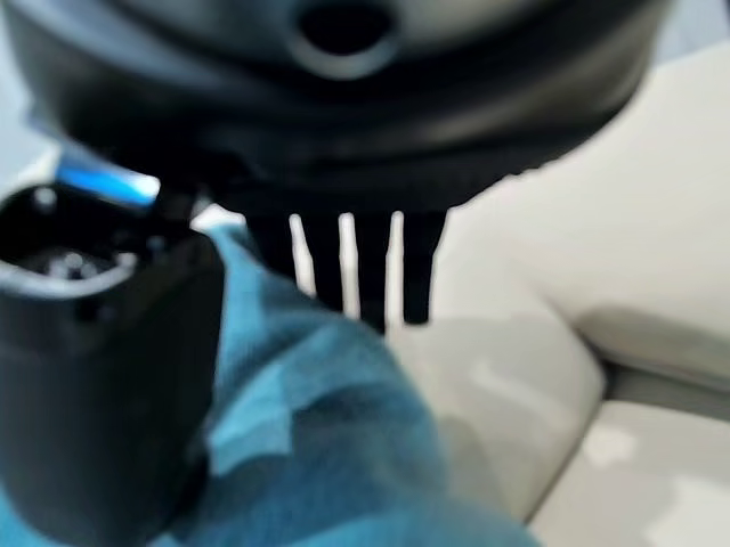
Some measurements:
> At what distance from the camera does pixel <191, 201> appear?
around 60 mm
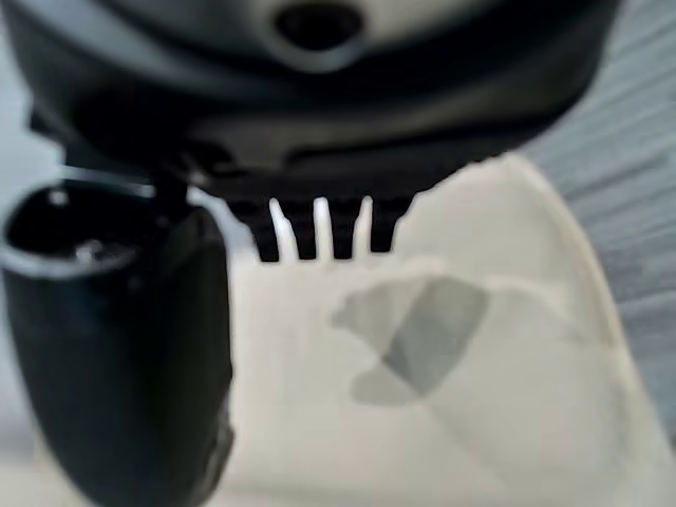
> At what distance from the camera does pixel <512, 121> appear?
around 55 mm
